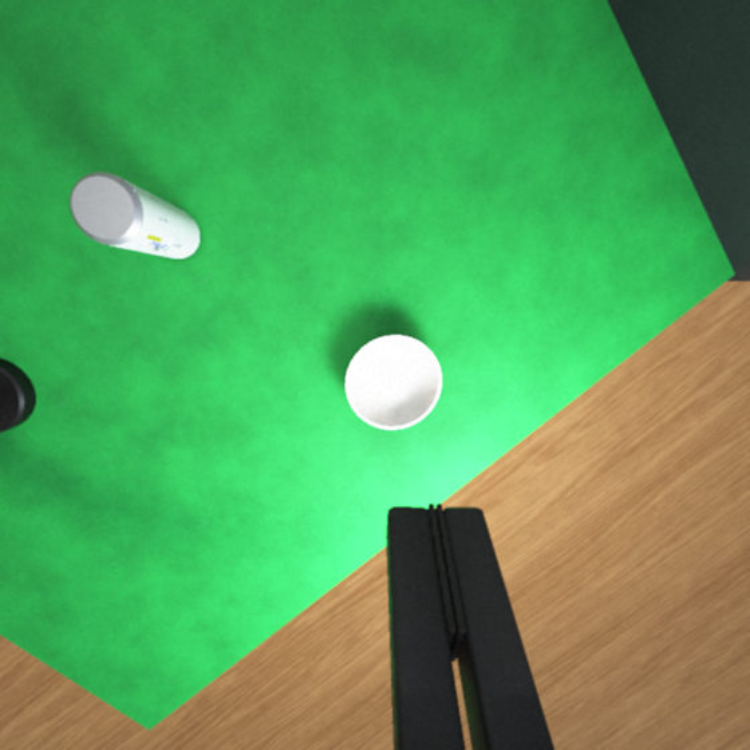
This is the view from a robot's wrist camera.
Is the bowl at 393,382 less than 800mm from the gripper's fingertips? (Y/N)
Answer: Y
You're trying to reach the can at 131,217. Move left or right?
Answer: left
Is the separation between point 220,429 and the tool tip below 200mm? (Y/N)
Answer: N
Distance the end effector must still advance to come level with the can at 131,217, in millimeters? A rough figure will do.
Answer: 226
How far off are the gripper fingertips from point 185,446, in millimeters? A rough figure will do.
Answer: 431
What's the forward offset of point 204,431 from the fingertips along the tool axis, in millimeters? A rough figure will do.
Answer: 272
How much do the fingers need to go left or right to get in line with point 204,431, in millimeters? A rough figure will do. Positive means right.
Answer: -237
